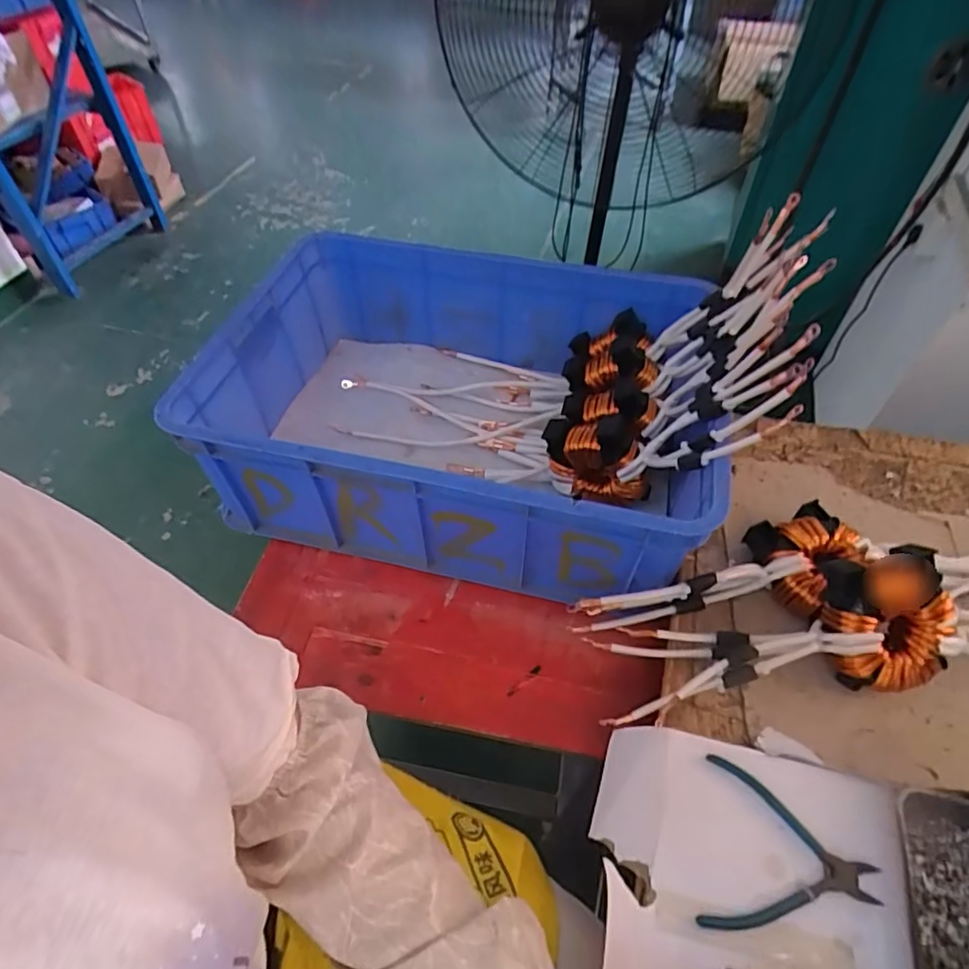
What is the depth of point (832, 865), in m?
0.468
